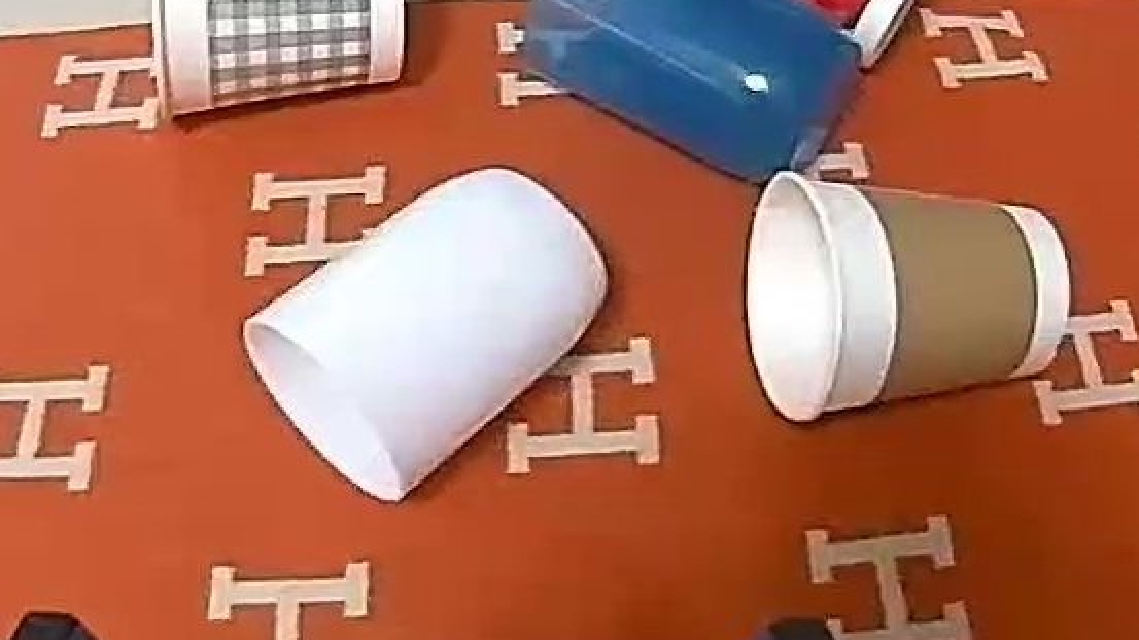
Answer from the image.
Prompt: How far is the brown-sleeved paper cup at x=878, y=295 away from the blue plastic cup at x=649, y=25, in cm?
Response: 13.3 centimeters

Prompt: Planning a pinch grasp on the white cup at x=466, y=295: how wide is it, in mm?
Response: 63 millimeters

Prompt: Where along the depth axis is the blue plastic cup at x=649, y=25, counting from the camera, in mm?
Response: 422 millimeters

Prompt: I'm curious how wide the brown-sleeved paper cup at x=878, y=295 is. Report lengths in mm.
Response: 61 millimeters

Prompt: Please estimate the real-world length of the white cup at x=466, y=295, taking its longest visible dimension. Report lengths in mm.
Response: 106 millimeters

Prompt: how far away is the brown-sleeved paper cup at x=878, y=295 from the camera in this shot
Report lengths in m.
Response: 0.340 meters

